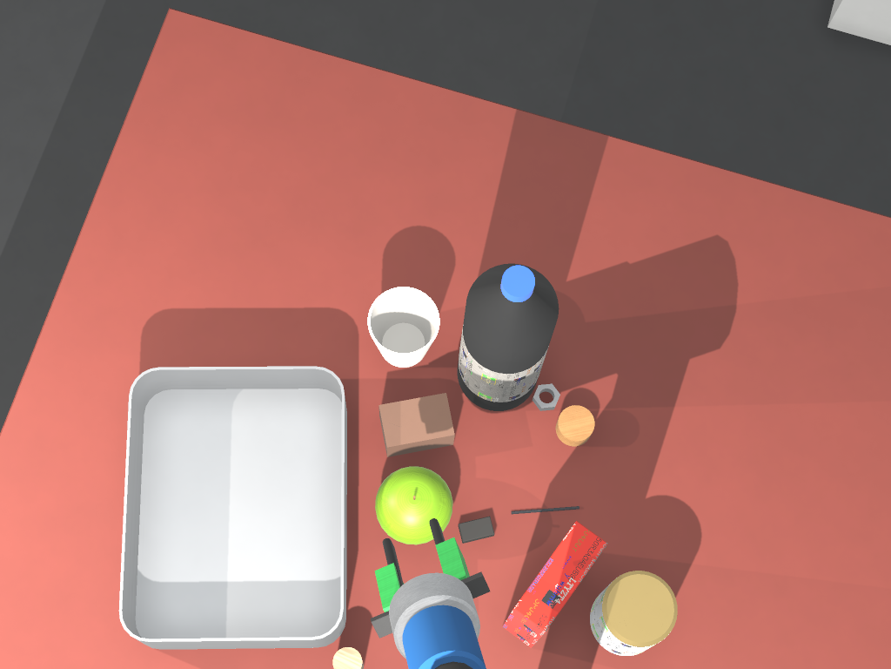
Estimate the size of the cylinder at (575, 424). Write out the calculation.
True size ≈ 4.4 cm
Opposite edges: (565, 444), (584, 407)
Apparent size = √((584 − 565)² + (444 − 407)²) = 42 px
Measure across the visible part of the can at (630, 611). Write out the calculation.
True size ≈ 7.1 cm
Opposite edges: (606, 587), (659, 640)
Apparent size = √((659 − 606)² + (640 − 587)²) = 75 px
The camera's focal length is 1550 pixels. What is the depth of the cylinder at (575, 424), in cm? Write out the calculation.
Distance = focal length × true size ÷ apparent size = 1550 × 4.4 ÷ 42 = 162.4 cm
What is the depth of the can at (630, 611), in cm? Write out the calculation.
Distance = focal length × true size ÷ apparent size = 1550 × 7.1 ÷ 75 = 146.7 cm
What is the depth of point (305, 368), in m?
1.592
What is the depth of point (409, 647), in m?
1.244
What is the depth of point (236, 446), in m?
1.648
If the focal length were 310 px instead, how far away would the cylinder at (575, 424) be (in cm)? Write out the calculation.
Distance = focal length × true size ÷ apparent size = 310 × 4.4 ÷ 42 = 32.5 cm
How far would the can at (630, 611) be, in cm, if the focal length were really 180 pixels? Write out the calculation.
Distance = focal length × true size ÷ apparent size = 180 × 7.1 ÷ 75 = 17.0 cm
